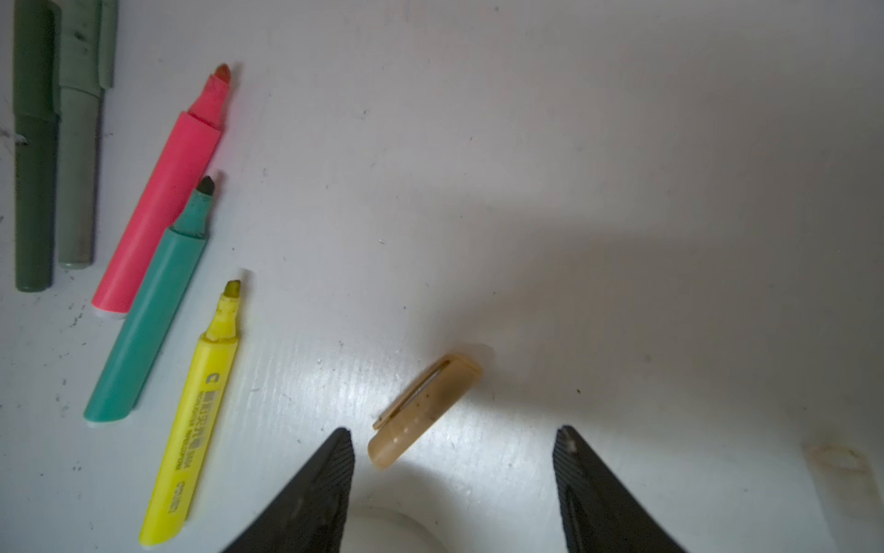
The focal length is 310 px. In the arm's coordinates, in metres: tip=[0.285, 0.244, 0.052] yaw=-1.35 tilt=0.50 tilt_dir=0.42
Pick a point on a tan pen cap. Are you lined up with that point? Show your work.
Tan pen cap: at (426, 409)
Where the gripper would land: (458, 401)
Error right in the image ≈ -0.013 m
Error up in the image ≈ -0.003 m
Image right, in the arm's axes = (cos(yaw), sin(yaw)) = (cos(-1.35), sin(-1.35)) = (0.219, -0.976)
Image up, in the arm's axes = (-sin(yaw), cos(yaw)) = (0.976, 0.219)
Move = error right × image right + error up × image up = -0.013 × (0.219, -0.976) + (-0.003) × (0.976, 0.219) = (-0.006, 0.012) m
New position = tip + move = (0.285, 0.244) + (-0.006, 0.012) = (0.279, 0.256) m
Distance to move = √((-0.006)² + 0.012²) = 0.013 m
Lined up (within 0.02 m)? 0.013 < 0.02, so yes
